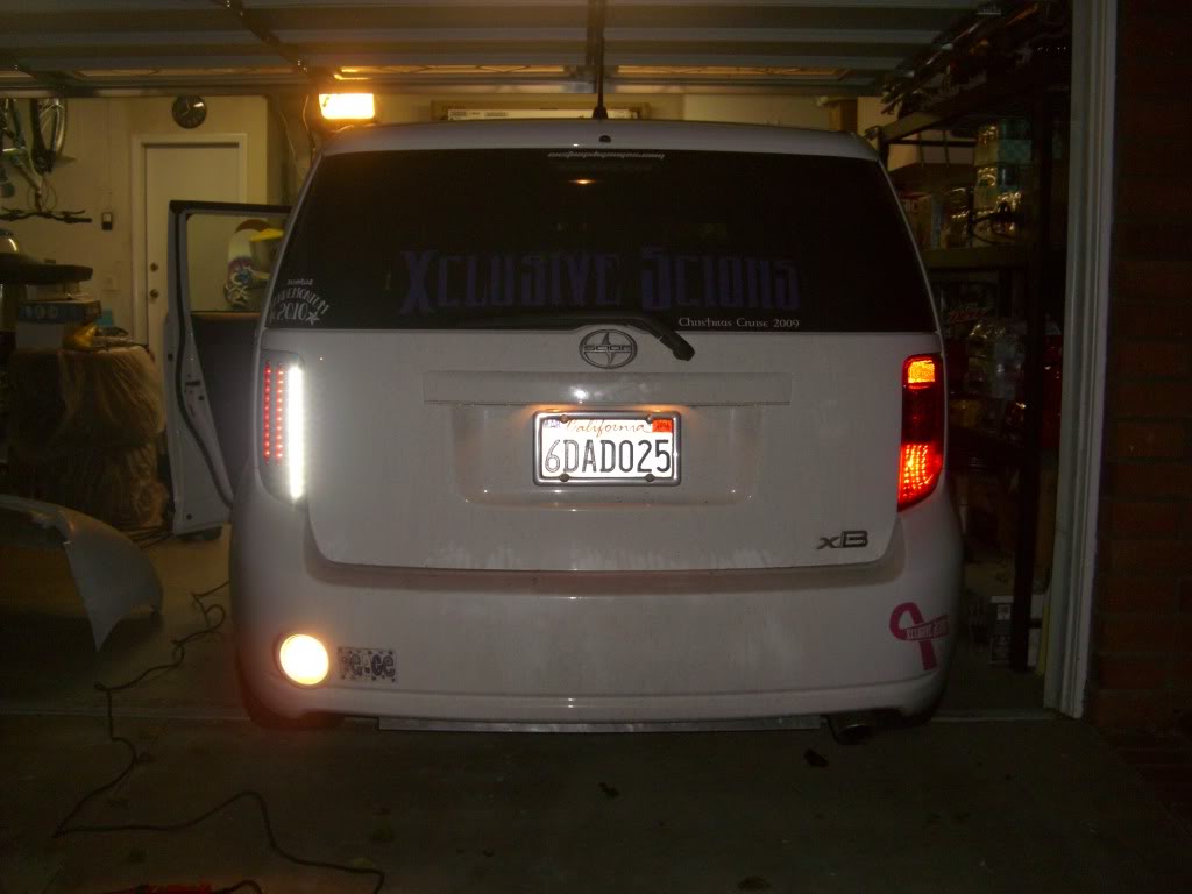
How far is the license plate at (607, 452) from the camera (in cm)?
275.0
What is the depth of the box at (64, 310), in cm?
620.0
